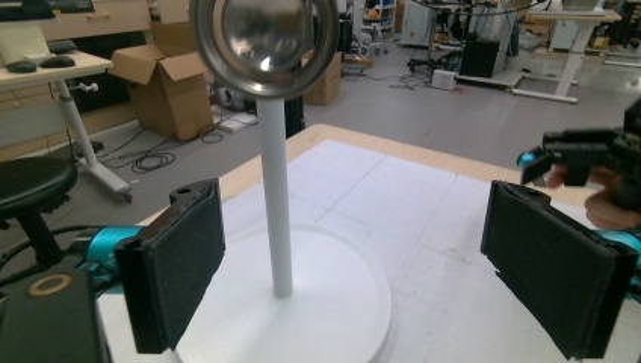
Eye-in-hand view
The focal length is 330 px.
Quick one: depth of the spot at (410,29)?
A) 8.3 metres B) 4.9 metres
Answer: B) 4.9 metres
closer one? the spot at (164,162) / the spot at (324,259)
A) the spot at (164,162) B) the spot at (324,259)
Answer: B) the spot at (324,259)
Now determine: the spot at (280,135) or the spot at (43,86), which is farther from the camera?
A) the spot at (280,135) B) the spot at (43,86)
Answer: B) the spot at (43,86)
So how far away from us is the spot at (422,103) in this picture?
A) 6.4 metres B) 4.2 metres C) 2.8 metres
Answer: C) 2.8 metres
